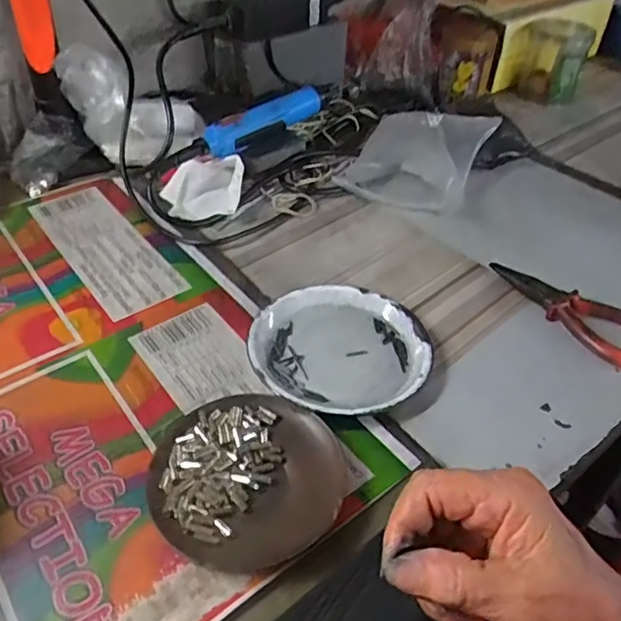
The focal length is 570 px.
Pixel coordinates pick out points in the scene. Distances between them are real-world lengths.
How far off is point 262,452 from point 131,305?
191mm

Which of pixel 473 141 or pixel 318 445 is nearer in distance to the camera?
pixel 318 445

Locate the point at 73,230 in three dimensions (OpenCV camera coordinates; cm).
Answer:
(-22.9, -7.7, 55.5)

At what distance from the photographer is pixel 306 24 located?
71.6 cm

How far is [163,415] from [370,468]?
14.5cm

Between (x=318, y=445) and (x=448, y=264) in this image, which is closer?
(x=318, y=445)

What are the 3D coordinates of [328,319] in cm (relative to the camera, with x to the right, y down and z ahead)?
(1.5, 0.7, 47.2)

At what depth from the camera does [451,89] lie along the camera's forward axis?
2.649 ft

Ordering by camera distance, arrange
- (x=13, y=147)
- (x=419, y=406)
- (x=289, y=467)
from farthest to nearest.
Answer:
(x=13, y=147) → (x=419, y=406) → (x=289, y=467)

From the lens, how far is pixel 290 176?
64.1 centimetres

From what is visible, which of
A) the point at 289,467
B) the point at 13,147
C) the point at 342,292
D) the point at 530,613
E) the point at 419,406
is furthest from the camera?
the point at 13,147

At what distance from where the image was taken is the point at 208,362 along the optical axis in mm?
433

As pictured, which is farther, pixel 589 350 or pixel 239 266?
pixel 239 266

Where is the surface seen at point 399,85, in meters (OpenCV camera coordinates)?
(0.124, -0.312, 0.795)

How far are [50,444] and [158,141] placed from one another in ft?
1.210

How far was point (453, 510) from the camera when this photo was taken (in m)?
0.249

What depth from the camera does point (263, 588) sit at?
0.302 metres

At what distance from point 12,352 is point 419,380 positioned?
30.4 cm

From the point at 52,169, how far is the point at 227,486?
1.429ft

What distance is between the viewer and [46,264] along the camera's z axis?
0.517m

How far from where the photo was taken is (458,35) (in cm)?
79.1

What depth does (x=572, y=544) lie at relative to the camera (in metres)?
0.241

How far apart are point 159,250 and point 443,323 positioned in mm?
264
